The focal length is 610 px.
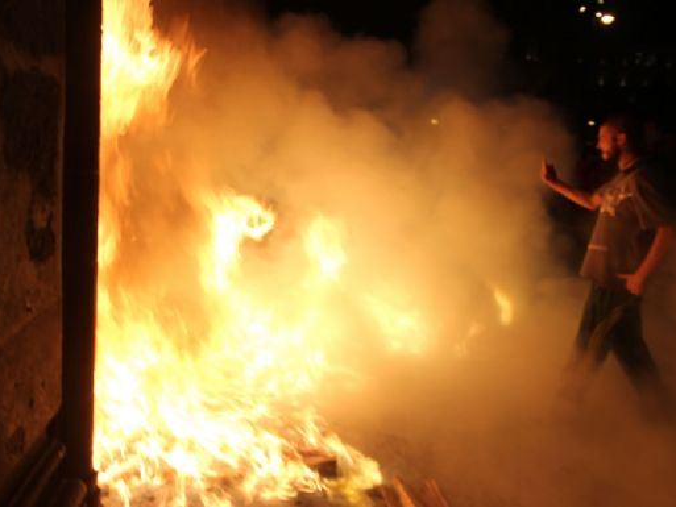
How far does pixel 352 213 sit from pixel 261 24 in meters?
2.06

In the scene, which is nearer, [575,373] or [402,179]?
[575,373]

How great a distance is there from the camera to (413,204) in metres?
6.52

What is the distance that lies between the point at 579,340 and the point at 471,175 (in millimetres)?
2206

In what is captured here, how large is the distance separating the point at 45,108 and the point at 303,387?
3497 millimetres

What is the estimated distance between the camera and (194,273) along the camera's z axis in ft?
16.5

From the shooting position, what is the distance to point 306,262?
6.00 m

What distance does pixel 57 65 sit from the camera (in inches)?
76.6

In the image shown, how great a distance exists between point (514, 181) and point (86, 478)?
5520 mm

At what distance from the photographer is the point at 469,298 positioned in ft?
22.0

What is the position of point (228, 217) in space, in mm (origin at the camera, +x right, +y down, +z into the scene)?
(-960, -312, 5307)

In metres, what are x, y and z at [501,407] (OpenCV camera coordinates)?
(1.33, 1.26, 5.09)

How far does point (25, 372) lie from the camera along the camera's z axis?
1791 mm

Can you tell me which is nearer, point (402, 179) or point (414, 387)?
point (414, 387)

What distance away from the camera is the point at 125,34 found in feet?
11.8

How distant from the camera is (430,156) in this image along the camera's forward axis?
6541 millimetres

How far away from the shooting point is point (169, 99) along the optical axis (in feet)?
16.5

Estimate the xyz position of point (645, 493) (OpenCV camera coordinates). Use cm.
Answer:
(199, 156, 412)

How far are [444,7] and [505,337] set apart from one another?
357 centimetres

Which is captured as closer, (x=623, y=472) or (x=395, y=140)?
(x=623, y=472)

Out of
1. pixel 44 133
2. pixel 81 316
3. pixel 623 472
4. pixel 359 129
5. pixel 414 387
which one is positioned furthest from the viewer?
pixel 359 129

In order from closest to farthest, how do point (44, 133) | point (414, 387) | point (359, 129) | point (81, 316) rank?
point (44, 133), point (81, 316), point (414, 387), point (359, 129)

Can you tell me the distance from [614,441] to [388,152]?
132 inches
